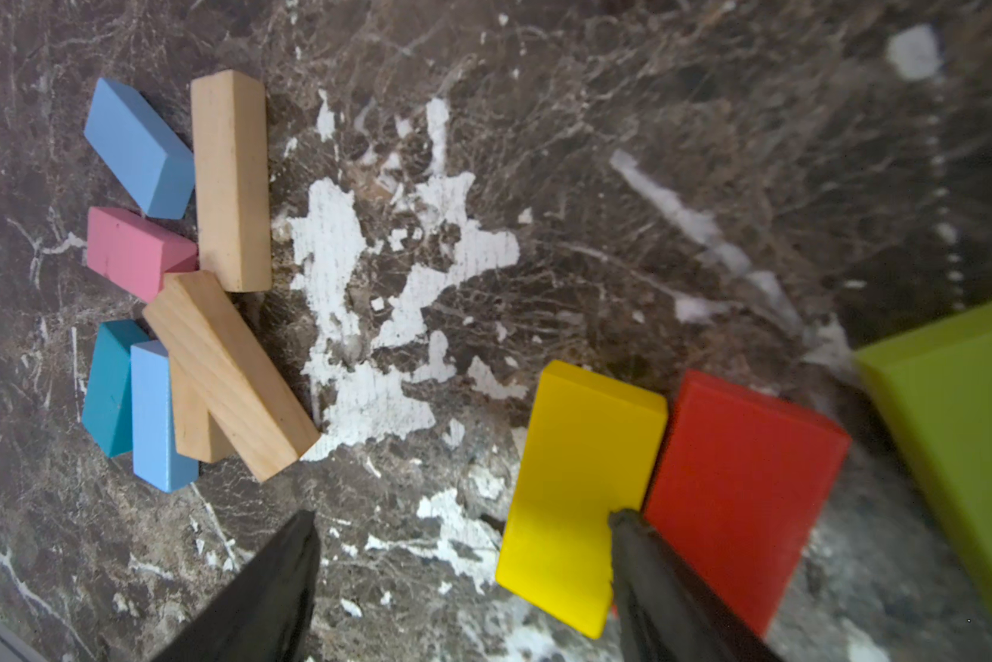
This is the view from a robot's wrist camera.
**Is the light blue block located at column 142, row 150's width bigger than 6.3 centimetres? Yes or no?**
no

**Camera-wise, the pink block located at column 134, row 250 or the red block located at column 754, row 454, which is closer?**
the red block

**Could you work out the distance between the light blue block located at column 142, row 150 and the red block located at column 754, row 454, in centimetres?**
23.4 centimetres

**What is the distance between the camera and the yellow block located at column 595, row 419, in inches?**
3.9 inches

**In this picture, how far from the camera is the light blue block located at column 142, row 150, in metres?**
0.170 metres

